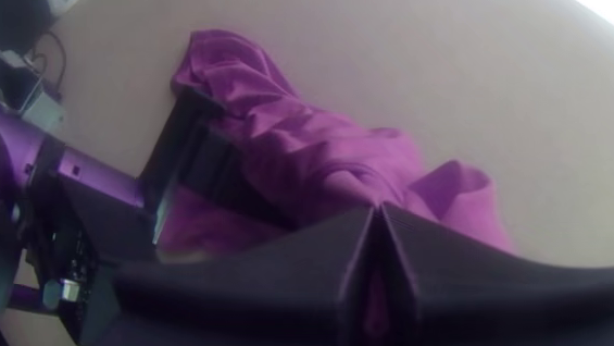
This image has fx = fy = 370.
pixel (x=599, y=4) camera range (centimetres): 39.6
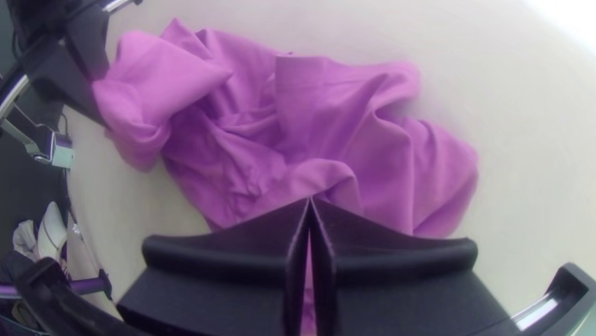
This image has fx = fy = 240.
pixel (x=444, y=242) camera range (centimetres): 4.3
